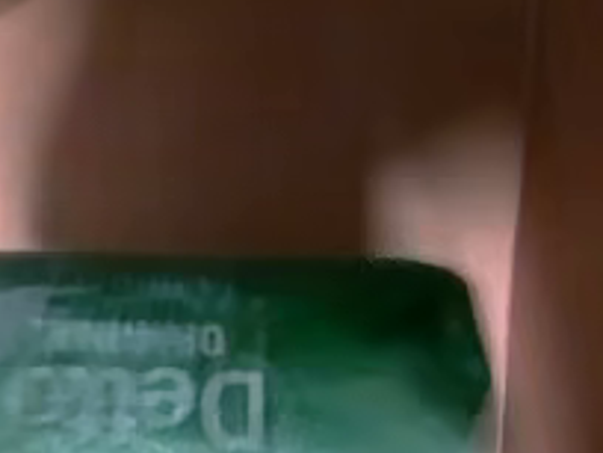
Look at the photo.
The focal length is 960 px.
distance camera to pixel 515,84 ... 14cm.
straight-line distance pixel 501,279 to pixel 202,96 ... 5cm.
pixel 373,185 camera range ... 14cm.
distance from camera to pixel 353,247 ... 14cm.
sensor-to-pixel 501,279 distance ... 14cm.
